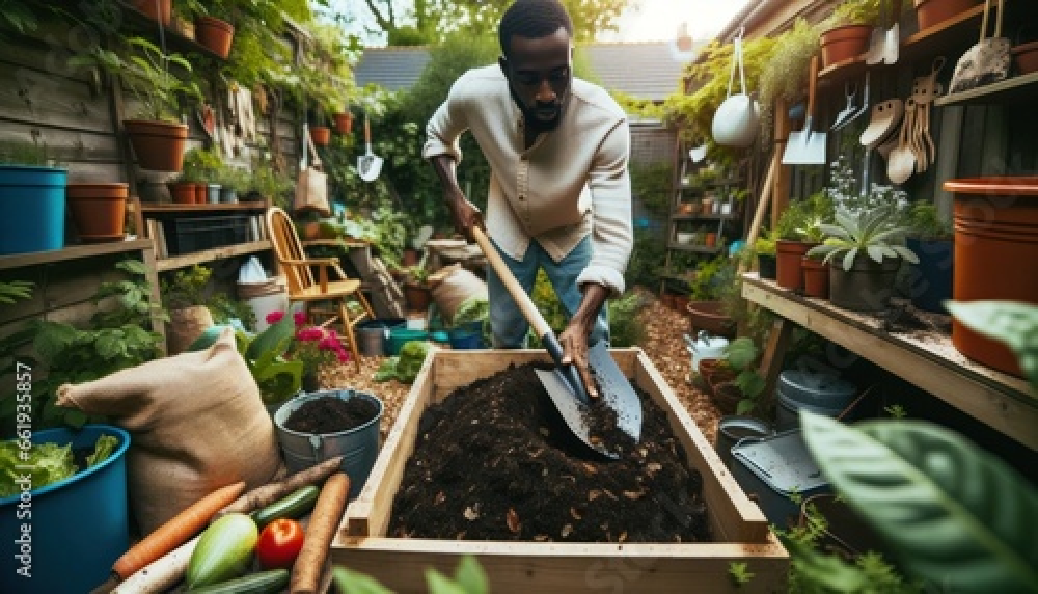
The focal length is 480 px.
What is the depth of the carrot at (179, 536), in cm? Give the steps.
Edge pixels: (114, 574), (245, 484)
True size ≈ 42.9 cm
Size in the image = √((245 - 114)² + (574 - 484)²) = 159 px
Distance from the camera = focal length × true size / size in the image = 480 × 42.9 / 159 = 129.5 cm
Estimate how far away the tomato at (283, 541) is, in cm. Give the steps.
Edge pixels: (280, 518), (280, 568)
True size ≈ 12.5 cm
Size in the image = 568 - 518 = 50 px
Distance from the camera = focal length × true size / size in the image = 480 × 12.5 / 50 = 120.0 cm
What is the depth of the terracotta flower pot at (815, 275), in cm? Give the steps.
Edge pixels: (815, 258), (815, 297)
True size ≈ 15.5 cm
Size in the image = 297 - 258 = 39 px
Distance from the camera = focal length × true size / size in the image = 480 × 15.5 / 39 = 190.8 cm
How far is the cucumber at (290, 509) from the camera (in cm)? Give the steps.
Edge pixels: (256, 524), (320, 490)
True size ≈ 20.9 cm
Size in the image = √((320 - 256)² + (524 - 490)²) = 72 px
Distance from the camera = focal length × true size / size in the image = 480 × 20.9 / 72 = 139.3 cm
